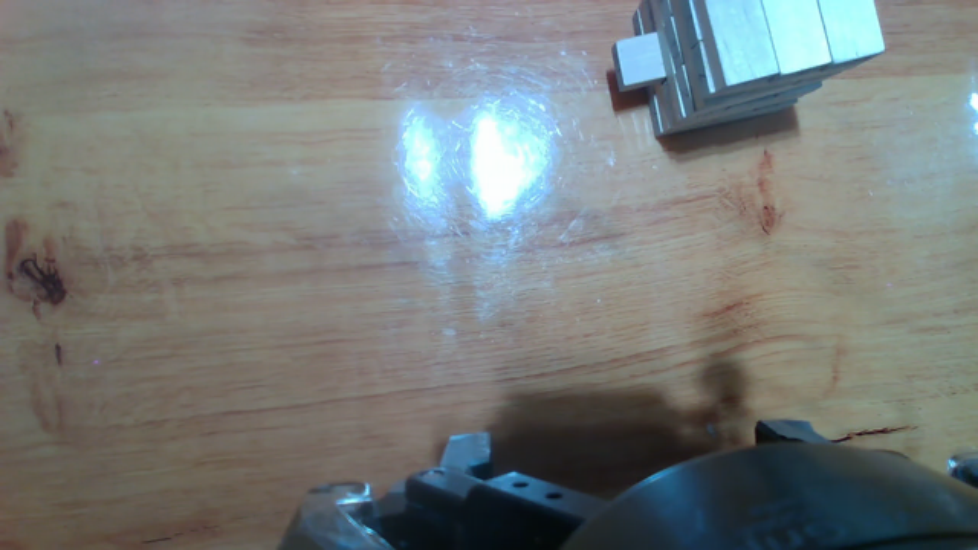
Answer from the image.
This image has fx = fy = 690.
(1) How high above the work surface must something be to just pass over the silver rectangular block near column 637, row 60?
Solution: 1.9 in
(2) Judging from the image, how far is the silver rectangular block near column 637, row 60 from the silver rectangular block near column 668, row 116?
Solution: 1.4 in
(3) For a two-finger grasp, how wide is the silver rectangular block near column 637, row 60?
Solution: 1.0 in
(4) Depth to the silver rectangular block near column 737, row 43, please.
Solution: 12.0 in
